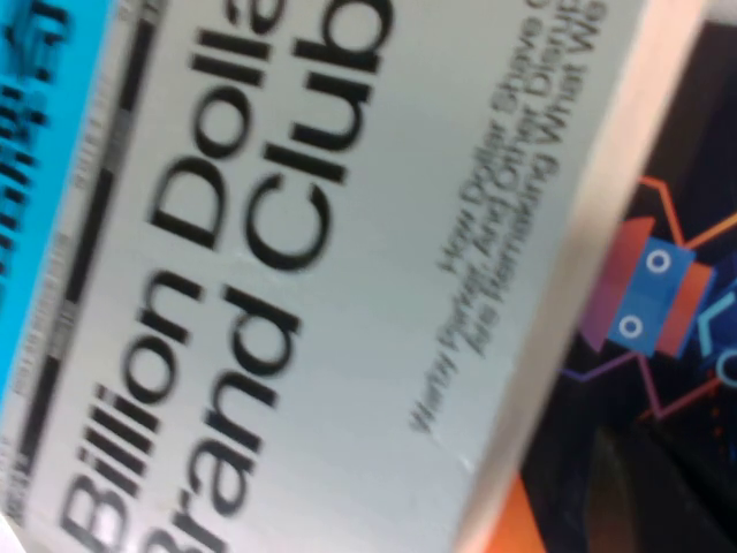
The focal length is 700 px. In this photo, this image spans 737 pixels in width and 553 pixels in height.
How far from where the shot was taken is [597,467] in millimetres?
116

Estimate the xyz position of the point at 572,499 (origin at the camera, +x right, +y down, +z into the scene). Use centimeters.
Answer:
(3.8, 3.8, 12.9)

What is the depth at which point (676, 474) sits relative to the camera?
97 mm

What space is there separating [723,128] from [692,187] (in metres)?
0.010

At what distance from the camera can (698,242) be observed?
11.5 cm

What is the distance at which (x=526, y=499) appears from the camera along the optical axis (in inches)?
5.27

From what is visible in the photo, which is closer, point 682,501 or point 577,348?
point 682,501

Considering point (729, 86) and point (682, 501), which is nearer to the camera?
point (682, 501)

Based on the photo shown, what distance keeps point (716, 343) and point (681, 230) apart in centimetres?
1.9

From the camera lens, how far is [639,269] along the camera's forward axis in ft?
0.396

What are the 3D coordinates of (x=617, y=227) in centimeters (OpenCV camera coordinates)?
(4.4, -1.1, 12.2)

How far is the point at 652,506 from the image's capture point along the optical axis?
0.089 meters

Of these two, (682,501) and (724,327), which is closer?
(682,501)

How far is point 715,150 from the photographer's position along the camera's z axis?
11.4 cm

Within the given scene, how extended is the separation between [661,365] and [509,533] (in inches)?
1.74

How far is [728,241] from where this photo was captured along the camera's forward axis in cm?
11.3

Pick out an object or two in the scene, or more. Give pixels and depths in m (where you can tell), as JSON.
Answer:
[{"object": "grey cover", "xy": [289, 229]}, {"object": "navy book", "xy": [679, 301], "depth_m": 0.117}]
